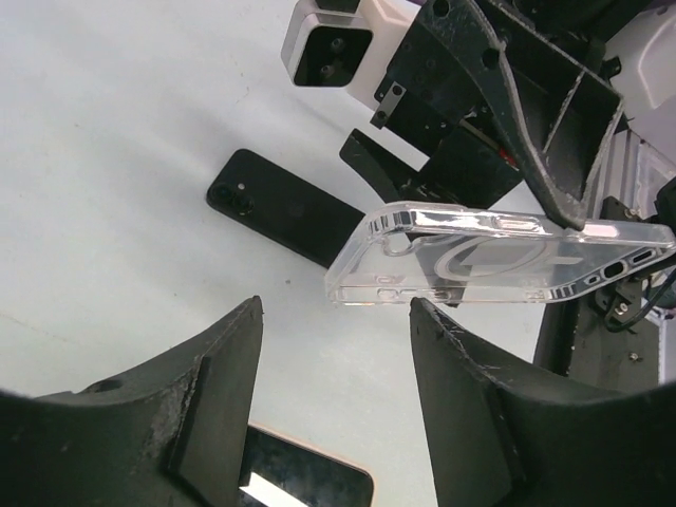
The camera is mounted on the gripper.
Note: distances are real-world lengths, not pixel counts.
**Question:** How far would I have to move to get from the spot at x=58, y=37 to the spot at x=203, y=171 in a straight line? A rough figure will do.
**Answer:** About 181 mm

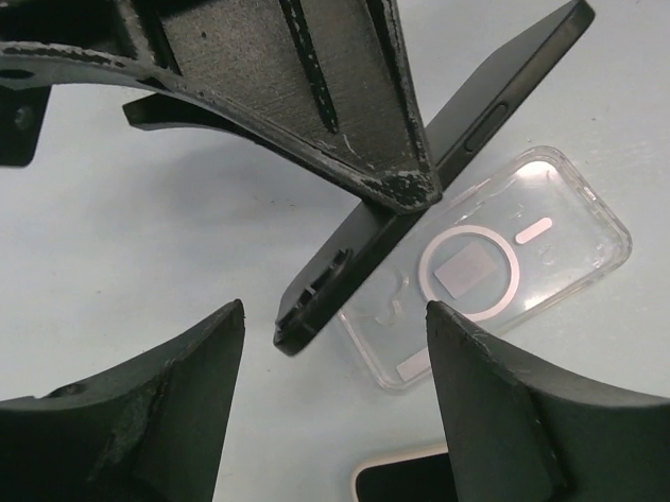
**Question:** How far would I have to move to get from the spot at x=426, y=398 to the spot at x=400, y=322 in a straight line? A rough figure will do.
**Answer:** About 45 mm

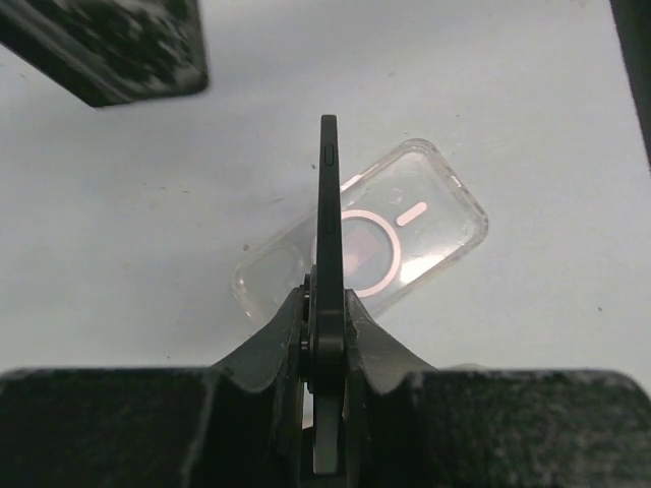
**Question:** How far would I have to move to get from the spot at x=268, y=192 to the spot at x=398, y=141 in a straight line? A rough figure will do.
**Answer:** About 89 mm

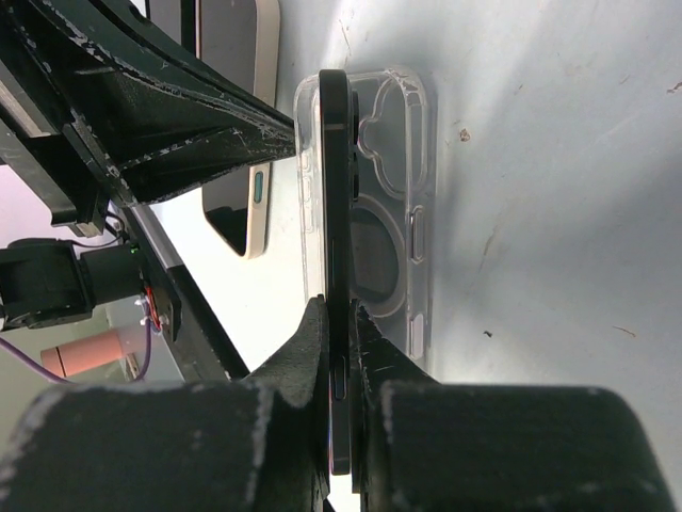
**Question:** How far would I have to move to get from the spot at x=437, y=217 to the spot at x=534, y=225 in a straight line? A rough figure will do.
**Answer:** About 36 mm

